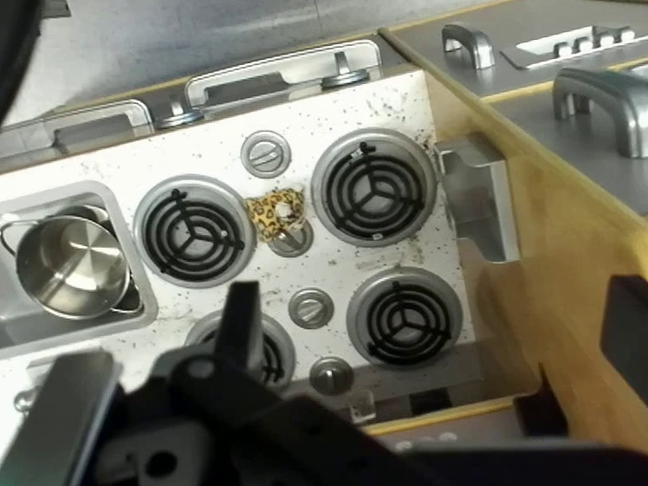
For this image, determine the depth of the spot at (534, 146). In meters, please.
0.337 meters, roughly.
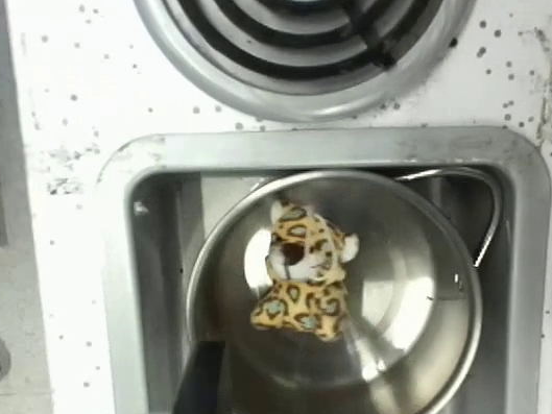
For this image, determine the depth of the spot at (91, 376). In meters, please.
0.324 meters, roughly.
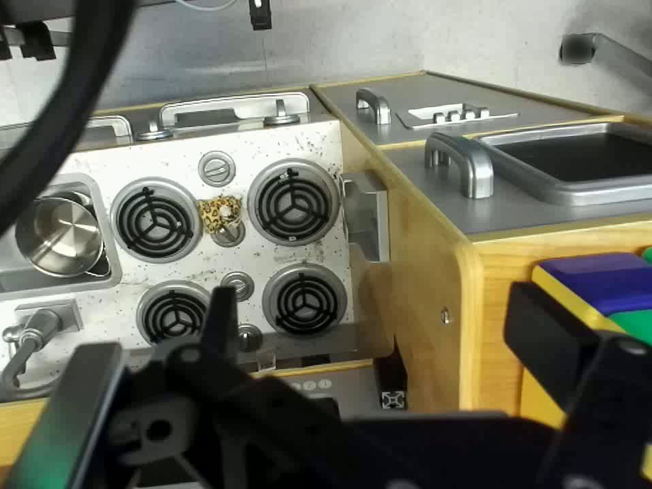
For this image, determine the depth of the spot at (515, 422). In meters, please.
0.099 meters, roughly.
